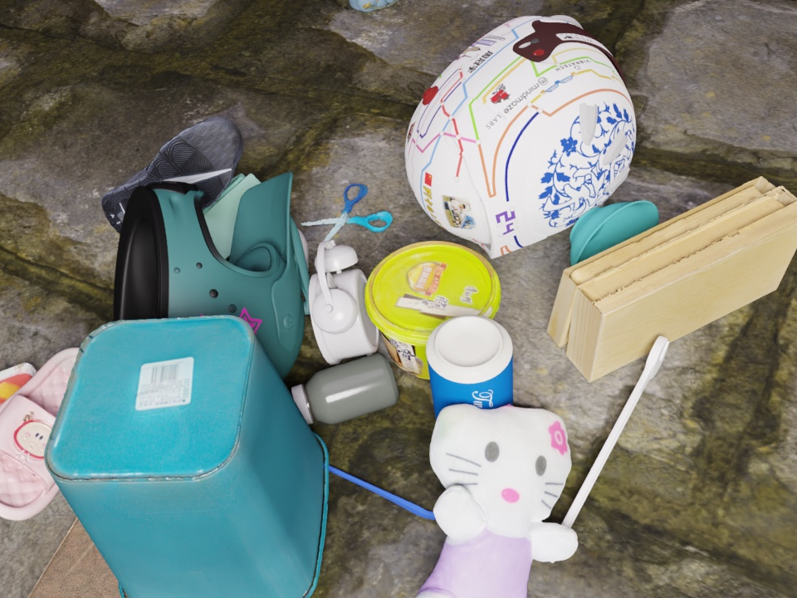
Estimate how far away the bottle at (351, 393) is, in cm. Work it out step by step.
Opposite edges: (297, 406), (394, 376)
Actual span parallel to the image plane ≈ 11.0 cm
Span in pixels = √((394 − 297)² + (406 − 376)²) = 102 px
Focal length ≈ 760 px
Depth = focal length × actual span ÷ span in pixels = 760 × 11.0 ÷ 102 = 82.0 cm
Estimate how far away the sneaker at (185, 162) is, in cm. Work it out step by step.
Opposite edges: (116, 230), (237, 127)
Actual span parallel to the image plane ≈ 22.2 cm
Span in pixels = √((237 − 116)² + (230 − 127)²) = 159 px
Depth = focal length × actual span ÷ span in pixels = 760 × 22.2 ÷ 159 = 106.1 cm
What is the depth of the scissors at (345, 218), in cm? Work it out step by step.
Opposite edges: (306, 226), (359, 184)
Actual span parallel to the image plane ≈ 9.4 cm
Span in pixels = √((359 − 306)² + (226 − 184)²) = 68 px
Depth = focal length × actual span ÷ span in pixels = 760 × 9.4 ÷ 68 = 105.1 cm
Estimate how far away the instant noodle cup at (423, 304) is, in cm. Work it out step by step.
Opposite edges: (388, 355), (489, 261)
Actual span parallel to the image plane ≈ 15.3 cm
Span in pixels = √((489 − 388)² + (355 − 261)²) = 138 px
Depth = focal length × actual span ÷ span in pixels = 760 × 15.3 ÷ 138 = 84.3 cm
